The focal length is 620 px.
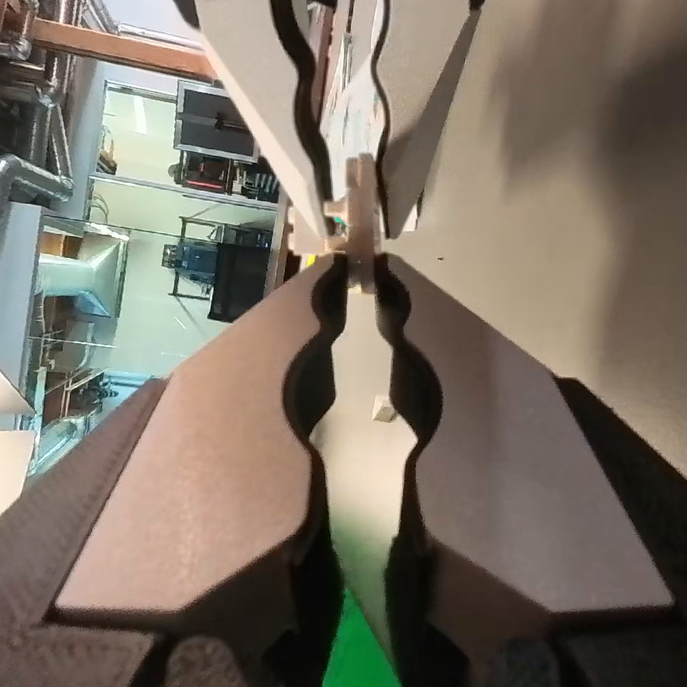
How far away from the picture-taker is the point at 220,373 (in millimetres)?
97

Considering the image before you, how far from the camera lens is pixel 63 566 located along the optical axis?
0.071 metres

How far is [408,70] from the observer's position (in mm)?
146

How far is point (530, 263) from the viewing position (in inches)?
6.60

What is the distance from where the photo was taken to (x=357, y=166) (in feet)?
0.457

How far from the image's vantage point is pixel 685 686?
58mm

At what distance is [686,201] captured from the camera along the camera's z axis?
0.360 ft

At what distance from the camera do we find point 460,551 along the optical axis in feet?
0.230

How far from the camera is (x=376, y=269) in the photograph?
136mm
